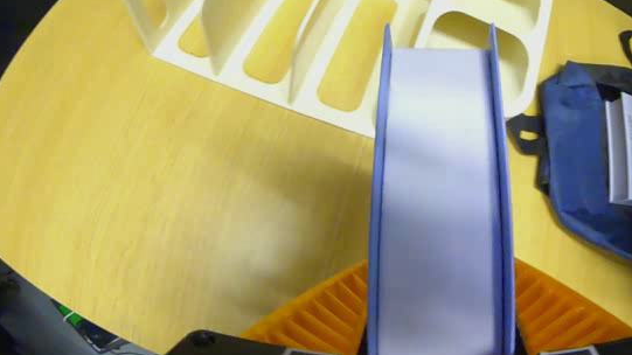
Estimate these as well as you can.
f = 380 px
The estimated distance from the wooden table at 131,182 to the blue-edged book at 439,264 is 0.313 metres.
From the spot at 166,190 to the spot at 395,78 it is 0.273 metres.
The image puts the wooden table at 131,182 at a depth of 0.330 metres.
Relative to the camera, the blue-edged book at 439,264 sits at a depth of 0.107 metres.
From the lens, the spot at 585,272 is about 0.338 metres away.
